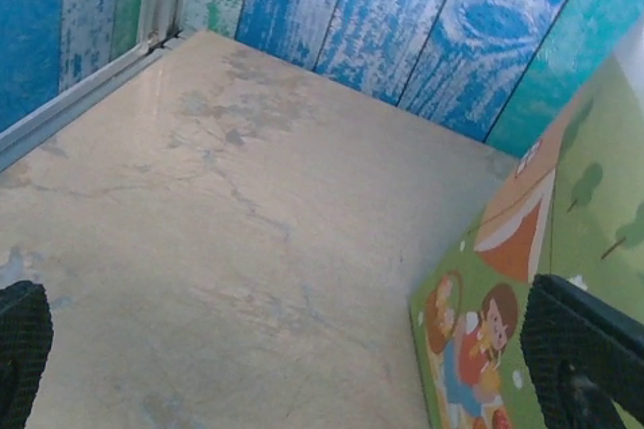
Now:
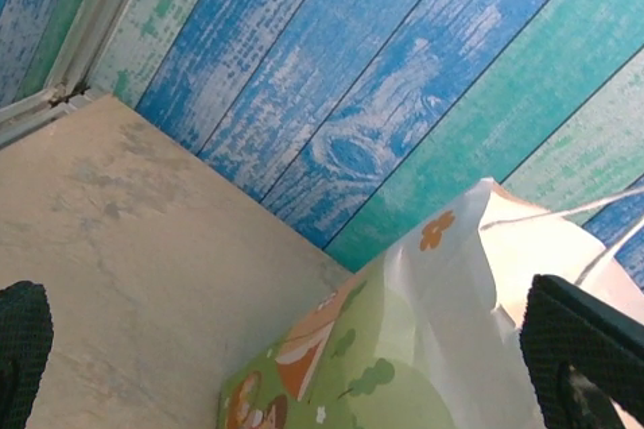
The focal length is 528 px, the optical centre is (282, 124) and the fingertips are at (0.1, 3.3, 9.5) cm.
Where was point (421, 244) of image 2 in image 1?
out of view
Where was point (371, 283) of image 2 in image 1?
[603, 98]
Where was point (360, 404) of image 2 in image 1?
out of view
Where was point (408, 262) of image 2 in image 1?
out of view
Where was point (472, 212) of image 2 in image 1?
out of view
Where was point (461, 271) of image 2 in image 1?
out of view
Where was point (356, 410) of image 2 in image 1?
[643, 265]
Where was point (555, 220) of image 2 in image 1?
out of view
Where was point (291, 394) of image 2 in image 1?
[515, 279]
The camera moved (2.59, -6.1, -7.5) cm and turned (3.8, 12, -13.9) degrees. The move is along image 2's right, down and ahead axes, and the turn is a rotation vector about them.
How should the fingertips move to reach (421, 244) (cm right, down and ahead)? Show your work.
In image 1: out of view, so can't triangulate
Estimated depth ≈ 26.6 cm
Right of the camera = (x − centre x) × depth ÷ focal length = (421 − 282) × 26.6 ÷ 528 = 7.0 cm
Down from the camera = (y − centre y) × depth ÷ focal length = (244 − 124) × 26.6 ÷ 528 = 6.0 cm
From the fingertips = (right, down, depth) − fingertips = (7.0, 6.0, 26.6) − (0.1, 3.3, 9.5) = (6.9, 2.7, 17.1) cm
Between the fingers? no
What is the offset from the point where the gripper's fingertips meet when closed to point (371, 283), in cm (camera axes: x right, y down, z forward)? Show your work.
In image 1: (603, 98)
Lens distortion: small
With the camera's turn undone = (603, 98) rotated by (-3.8, -12, 13.9) degrees = (462, 192)
Shift in x = 462 − 371 = 91 px
Pixels from centre = 462 − 282 = 180 px
Depth = (focal length × move right − pixels from centre × move ahead) ÷ shift = (528 × 2.59 − 180 × (-7.5)) ÷ 91 = (1367.52 − (-1350)) ÷ 91 = 2717.52 ÷ 91 = 29.9 cm
Right of the camera = (x − centre x) × depth ÷ focal length = (371 − 282) × 29.9 ÷ 528 = 5.0 cm
Down from the camera = (y − centre y) × depth ÷ focal length = (283 − 124) × 29.9 ÷ 528 = 9.0 cm
From the fingertips = (right, down, depth) − fingertips = (5.0, 9.0, 29.9) − (0.1, 3.3, 9.5) = (4.9, 5.7, 20.4) cm
Between the fingers? no
